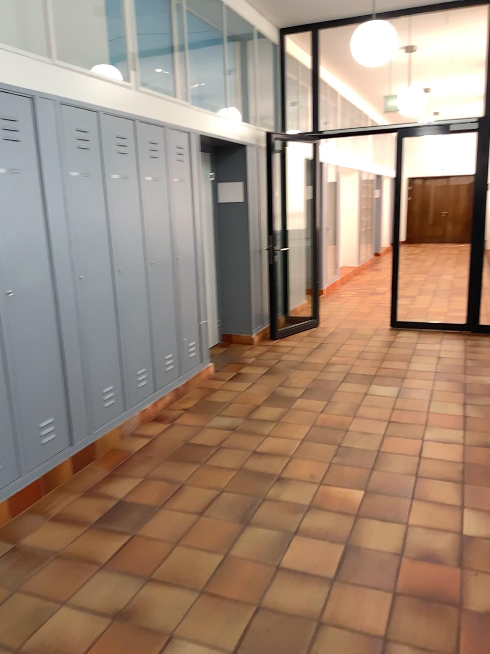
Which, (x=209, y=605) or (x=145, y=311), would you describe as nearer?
(x=209, y=605)

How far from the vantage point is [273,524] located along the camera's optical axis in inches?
108

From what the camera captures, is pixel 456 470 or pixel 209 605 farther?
pixel 456 470

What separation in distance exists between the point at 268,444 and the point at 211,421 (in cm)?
58

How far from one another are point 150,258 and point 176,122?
114cm

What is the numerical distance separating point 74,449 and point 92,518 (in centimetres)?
64

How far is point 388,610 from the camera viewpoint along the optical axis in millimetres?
2125

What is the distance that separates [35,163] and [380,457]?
8.73 ft

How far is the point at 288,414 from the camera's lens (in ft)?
13.6

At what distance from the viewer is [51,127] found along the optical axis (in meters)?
3.04

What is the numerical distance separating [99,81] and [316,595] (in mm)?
3116

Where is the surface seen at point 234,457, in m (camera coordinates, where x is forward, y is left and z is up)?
(3.46, 0.06, -0.87)

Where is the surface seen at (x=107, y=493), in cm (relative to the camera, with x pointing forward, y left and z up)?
(308, 78, -98)

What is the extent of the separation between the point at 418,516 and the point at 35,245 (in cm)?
248

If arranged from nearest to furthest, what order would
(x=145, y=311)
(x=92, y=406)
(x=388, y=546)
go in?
(x=388, y=546)
(x=92, y=406)
(x=145, y=311)

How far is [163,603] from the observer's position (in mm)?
2211

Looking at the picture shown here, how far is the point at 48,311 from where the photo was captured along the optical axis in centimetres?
309

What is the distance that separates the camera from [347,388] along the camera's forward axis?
15.3 ft

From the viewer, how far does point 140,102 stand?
152 inches

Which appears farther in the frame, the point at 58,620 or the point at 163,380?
the point at 163,380

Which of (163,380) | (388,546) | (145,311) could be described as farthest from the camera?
(163,380)

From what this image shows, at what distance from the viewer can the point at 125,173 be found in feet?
12.3

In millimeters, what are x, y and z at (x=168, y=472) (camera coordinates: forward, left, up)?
(3283, 456, -922)
